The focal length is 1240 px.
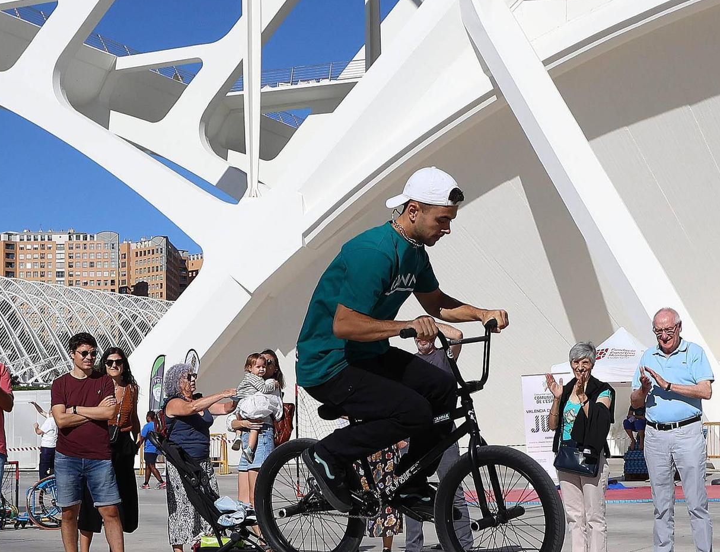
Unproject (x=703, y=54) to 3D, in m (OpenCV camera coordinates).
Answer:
(7.58, -4.90, 27.27)

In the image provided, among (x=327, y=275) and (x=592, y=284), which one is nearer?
(x=327, y=275)

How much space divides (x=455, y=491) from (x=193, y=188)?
26.9 meters

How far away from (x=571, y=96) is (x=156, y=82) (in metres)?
16.6

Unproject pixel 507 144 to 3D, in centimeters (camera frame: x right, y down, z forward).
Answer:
(345, -308, 2895)

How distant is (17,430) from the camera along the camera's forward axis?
39455mm

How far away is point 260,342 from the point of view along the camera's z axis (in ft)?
103

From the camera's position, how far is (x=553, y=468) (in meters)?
15.5

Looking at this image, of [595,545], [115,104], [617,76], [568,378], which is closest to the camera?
[595,545]

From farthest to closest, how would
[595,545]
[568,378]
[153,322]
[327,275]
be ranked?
[153,322] → [568,378] → [595,545] → [327,275]

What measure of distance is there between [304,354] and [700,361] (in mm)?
4721

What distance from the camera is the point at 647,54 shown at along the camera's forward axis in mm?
27504

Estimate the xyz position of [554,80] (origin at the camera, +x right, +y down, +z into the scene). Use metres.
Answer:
(4.47, -4.49, 28.34)

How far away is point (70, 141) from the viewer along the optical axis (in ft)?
110

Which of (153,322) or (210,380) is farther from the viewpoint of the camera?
(153,322)

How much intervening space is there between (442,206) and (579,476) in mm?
5193

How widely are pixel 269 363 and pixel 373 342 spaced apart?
19.9ft

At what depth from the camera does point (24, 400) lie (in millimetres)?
39115

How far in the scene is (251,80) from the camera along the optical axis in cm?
3186

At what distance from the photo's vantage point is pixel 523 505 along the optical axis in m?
5.56

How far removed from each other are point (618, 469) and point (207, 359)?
10.5 metres

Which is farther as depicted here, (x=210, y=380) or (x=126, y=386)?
(x=210, y=380)

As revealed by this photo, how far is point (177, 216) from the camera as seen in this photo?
3202cm
